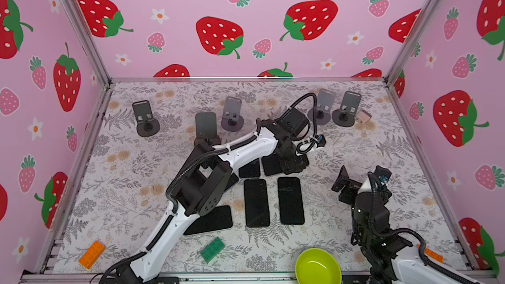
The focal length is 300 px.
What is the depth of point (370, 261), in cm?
65.5
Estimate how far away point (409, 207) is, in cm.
89.7
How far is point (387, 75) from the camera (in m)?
1.260
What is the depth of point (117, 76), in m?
1.266
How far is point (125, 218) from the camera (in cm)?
87.9
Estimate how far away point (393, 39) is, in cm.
113.5
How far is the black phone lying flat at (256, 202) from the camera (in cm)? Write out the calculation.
Physical size ≈ 14.4 cm
Opposite edges: (254, 178), (257, 227)
Size in pixels = √((257 - 254)² + (227 - 178)²) = 49 px
Distance from the camera = focal length × physical size / size in pixels = 300 × 14.4 / 49 = 88.2 cm
